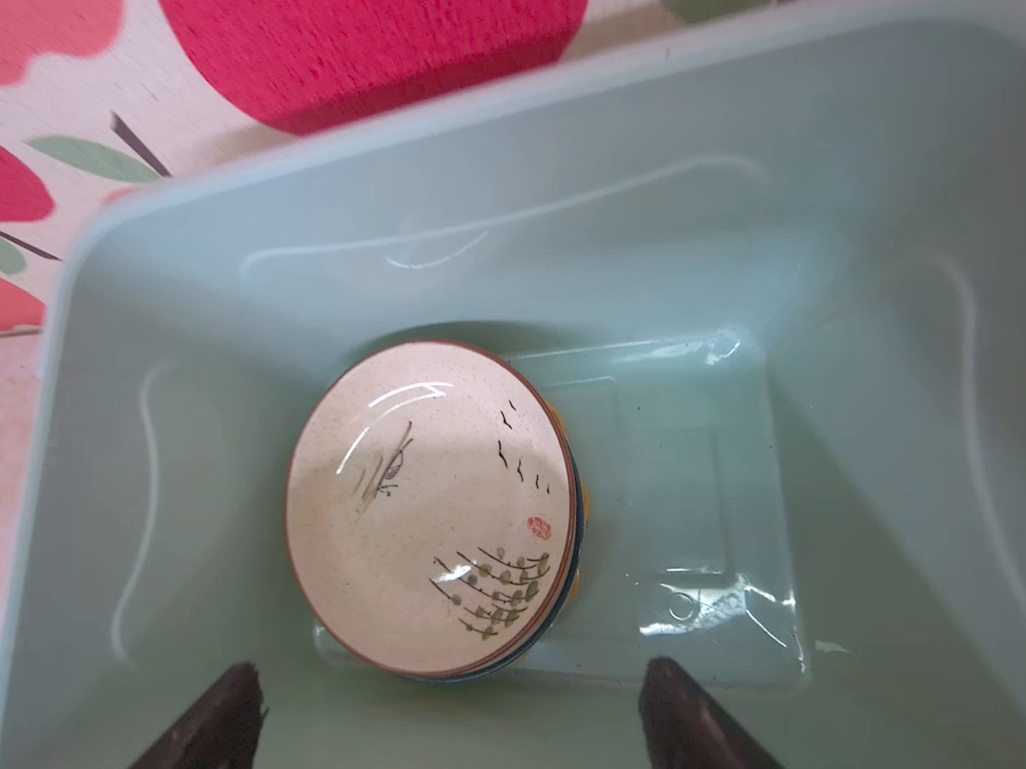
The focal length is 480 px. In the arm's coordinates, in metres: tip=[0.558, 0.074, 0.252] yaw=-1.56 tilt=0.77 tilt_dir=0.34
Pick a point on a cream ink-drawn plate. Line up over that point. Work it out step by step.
Cream ink-drawn plate: pixel (428, 507)
Going straight down, the gripper lands at: (540, 599)
Error right in the image ≈ -0.067 m
Error up in the image ≈ 0.047 m
Image right, in the arm's axes = (cos(yaw), sin(yaw)) = (cos(-1.56), sin(-1.56)) = (0.011, -1.000)
Image up, in the arm's axes = (-sin(yaw), cos(yaw)) = (1.000, 0.011)
Move = error right × image right + error up × image up = -0.067 × (0.011, -1.000) + 0.047 × (1.000, 0.011) = (0.046, 0.068) m
Goal = tip + move = (0.558, 0.074) + (0.046, 0.068) = (0.604, 0.142) m
Length of the move = √(0.046² + 0.068²) = 0.082 m
Lined up before moving (within 0.02 m)? 0.082 ≥ 0.02, so no
